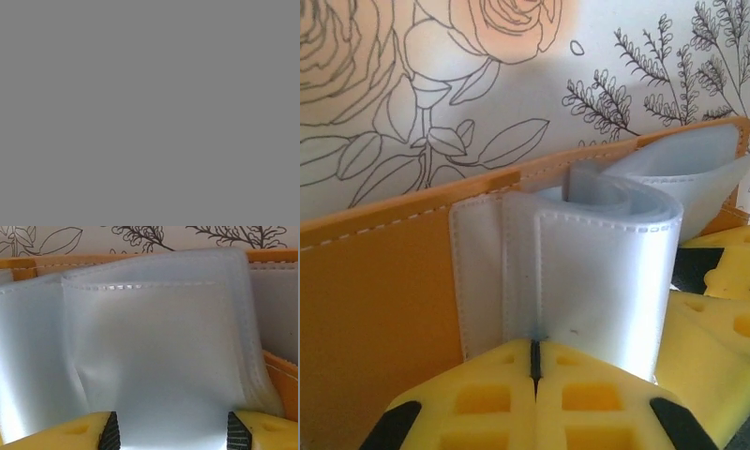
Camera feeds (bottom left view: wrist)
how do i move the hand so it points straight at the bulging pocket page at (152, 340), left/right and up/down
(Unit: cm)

0.6 cm to the left and 2.5 cm up

